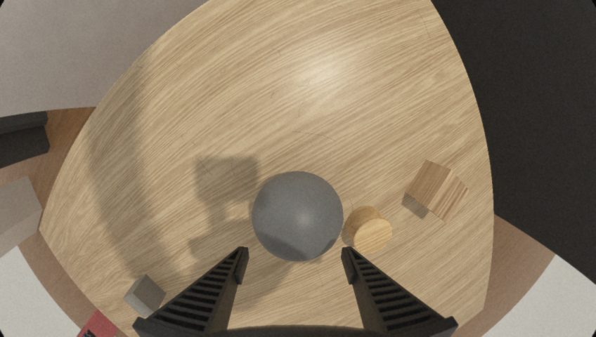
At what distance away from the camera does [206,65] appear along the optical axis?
15.0cm

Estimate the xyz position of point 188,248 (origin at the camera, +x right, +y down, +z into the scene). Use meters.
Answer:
(-0.116, 0.086, 0.192)

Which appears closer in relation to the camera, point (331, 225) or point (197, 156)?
point (331, 225)

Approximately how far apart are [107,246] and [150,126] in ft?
0.631

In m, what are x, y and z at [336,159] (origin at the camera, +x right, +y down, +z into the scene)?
(0.032, -0.008, 0.177)

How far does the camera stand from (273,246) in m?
0.125

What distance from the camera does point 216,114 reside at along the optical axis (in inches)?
6.34

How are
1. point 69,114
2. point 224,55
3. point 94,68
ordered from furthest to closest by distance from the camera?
point 69,114 > point 94,68 > point 224,55

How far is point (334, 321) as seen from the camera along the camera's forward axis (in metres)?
0.236

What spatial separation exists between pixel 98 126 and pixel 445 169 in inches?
13.62

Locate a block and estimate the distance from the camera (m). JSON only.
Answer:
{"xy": [145, 296], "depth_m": 0.177}

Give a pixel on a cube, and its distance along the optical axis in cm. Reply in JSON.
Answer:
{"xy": [438, 189], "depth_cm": 14.9}

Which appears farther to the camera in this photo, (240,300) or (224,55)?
(240,300)

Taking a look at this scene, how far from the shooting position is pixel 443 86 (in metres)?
0.164

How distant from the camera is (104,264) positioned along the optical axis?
0.648 ft

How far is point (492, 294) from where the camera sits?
134.2cm

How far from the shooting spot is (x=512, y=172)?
373 mm

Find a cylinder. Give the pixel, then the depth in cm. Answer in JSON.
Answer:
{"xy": [368, 229], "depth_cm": 16.5}

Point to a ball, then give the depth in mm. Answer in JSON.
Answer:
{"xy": [297, 216], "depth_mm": 119}

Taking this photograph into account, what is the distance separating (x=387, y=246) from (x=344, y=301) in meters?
0.094

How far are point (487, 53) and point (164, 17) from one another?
0.832 metres
